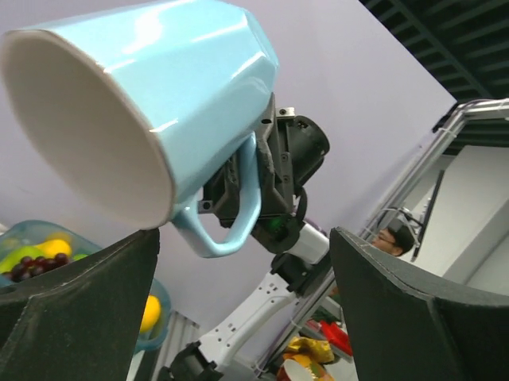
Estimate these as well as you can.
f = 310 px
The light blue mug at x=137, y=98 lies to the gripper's left.
